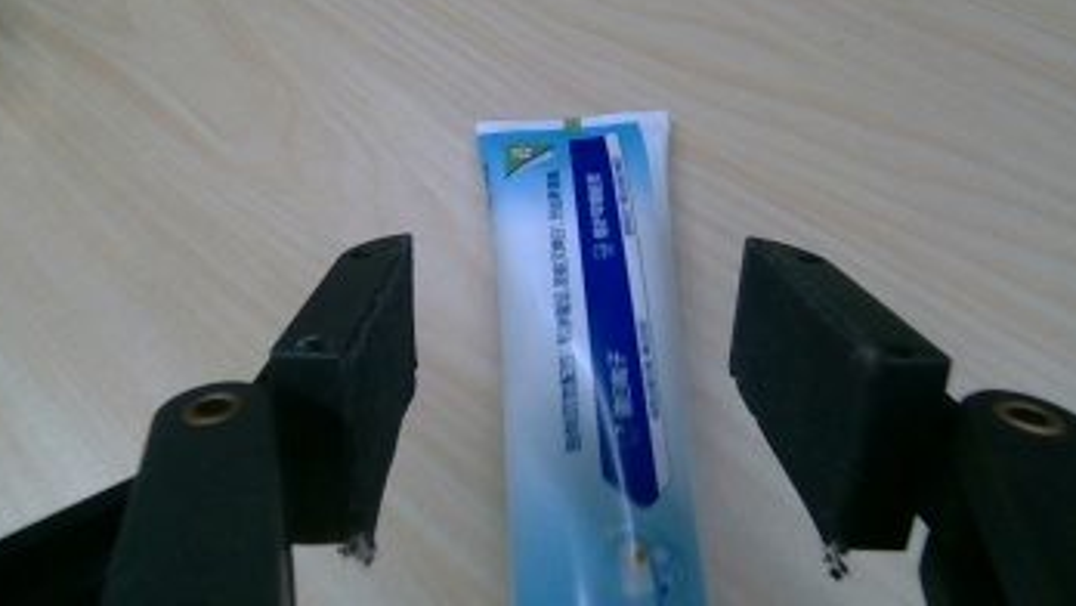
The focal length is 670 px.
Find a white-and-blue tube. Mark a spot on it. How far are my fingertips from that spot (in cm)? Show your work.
Where the fingertips would meet: pixel (562, 274), depth ≈ 11.2 cm
White-and-blue tube: pixel (604, 524), depth ≈ 14.2 cm
Ahead = object depth - fingertip depth = 14.2 - 11.2 = 3.0 cm
Right of the fingertips ≈ 1.1 cm
Down from the fingertips ≈ 5.5 cm
Straight-line distance = √(ahead² + right² + down²) = √(3.0² + 1.1² + 5.5²) = 6.4 cm
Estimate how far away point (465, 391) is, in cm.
17.4
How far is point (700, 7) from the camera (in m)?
0.238
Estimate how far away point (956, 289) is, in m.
0.180
